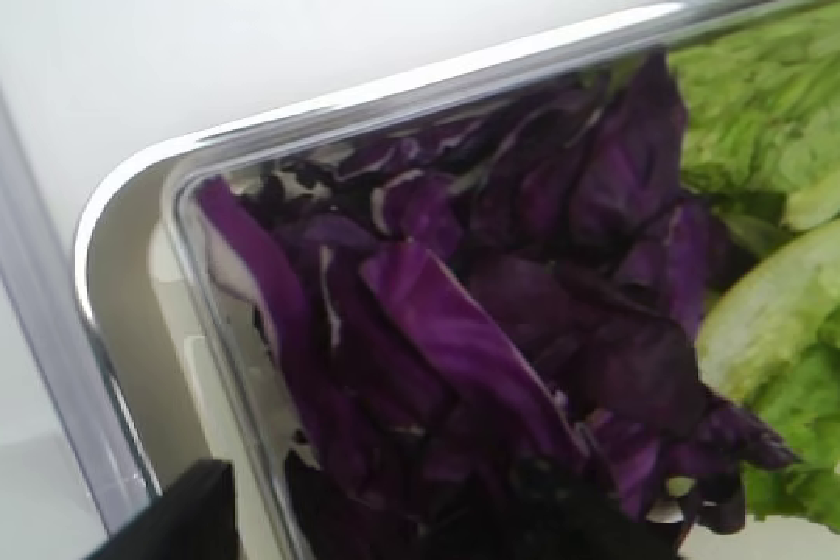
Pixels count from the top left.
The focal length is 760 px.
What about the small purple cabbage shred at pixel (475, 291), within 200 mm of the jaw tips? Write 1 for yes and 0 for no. 1
